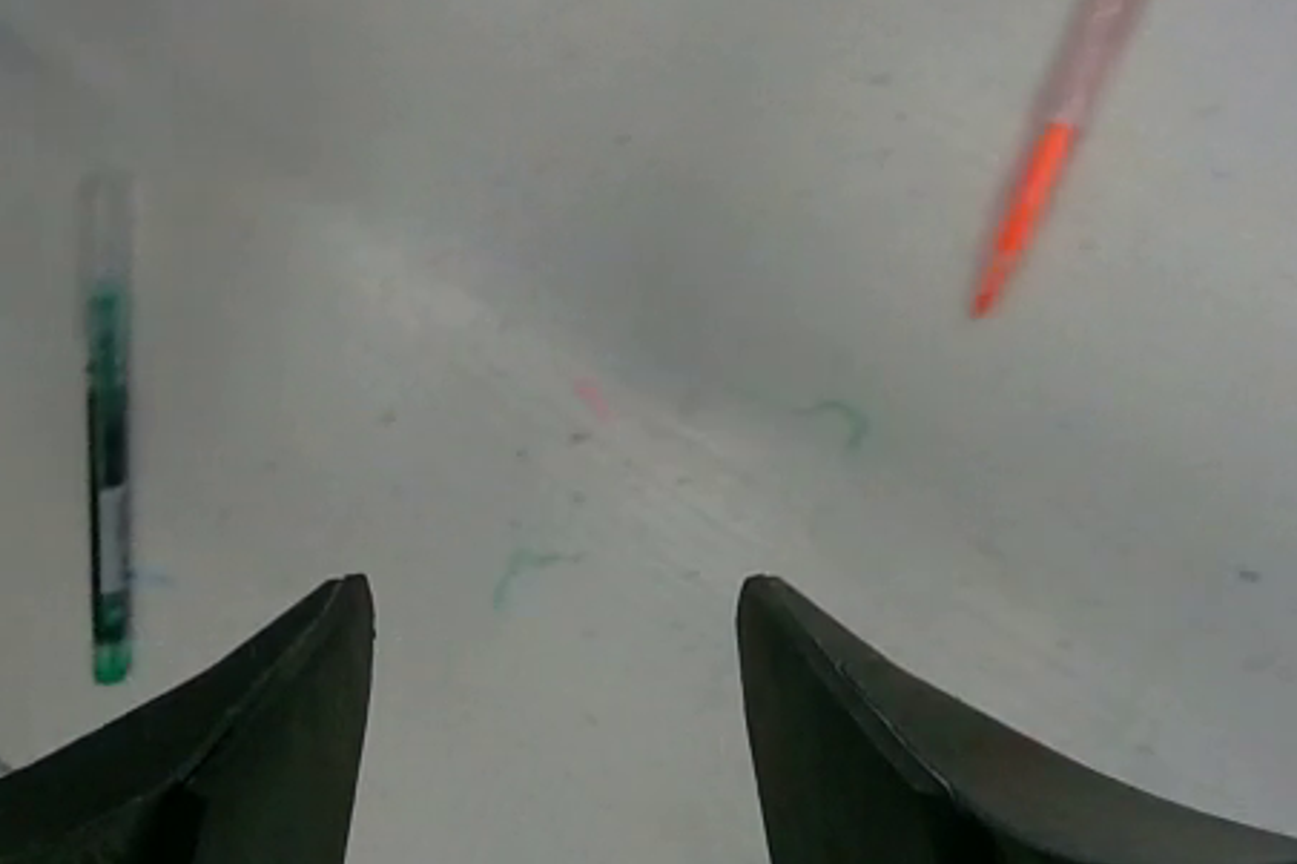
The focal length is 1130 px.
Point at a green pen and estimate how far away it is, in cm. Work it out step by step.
Position in the image: (110, 190)
Endpoints: (106, 173), (106, 681)
Size in the image = 681 - 173 = 508 px
Real size ~ 14.5 cm
Distance = focal length * real size / size in the image = 1130 * 14.5 / 508 = 32.3 cm
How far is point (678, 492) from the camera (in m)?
0.278
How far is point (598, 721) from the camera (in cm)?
29.5
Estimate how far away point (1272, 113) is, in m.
0.235
